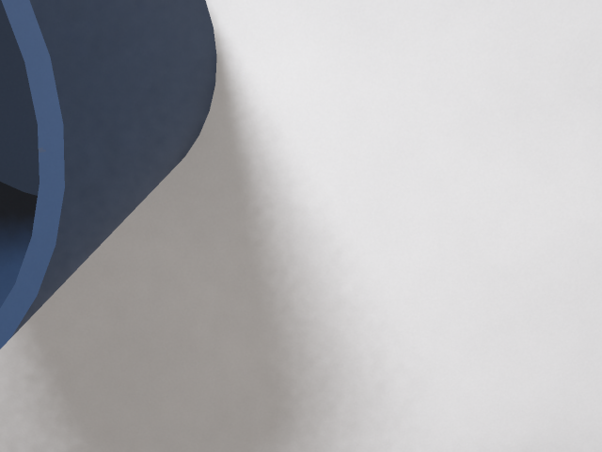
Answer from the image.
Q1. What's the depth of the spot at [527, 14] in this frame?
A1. The depth of the spot at [527, 14] is 6.7 inches.

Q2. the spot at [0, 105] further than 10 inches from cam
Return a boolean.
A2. False

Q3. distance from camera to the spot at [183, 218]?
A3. The image puts the spot at [183, 218] at a depth of 7.5 inches.

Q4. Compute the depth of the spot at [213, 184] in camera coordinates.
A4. The spot at [213, 184] lies at roughly 7.4 inches from the camera.

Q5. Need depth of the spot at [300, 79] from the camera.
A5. Relative to the camera, the spot at [300, 79] sits at a depth of 7.0 inches.

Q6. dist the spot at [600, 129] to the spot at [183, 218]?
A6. The vector from the spot at [600, 129] to the spot at [183, 218] has a length of 4.6 inches.

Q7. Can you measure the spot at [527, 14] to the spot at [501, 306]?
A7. The distance of the spot at [527, 14] from the spot at [501, 306] is about 3.2 inches.

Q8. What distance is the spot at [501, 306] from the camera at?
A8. The range from the camera to the spot at [501, 306] is 7.7 inches.

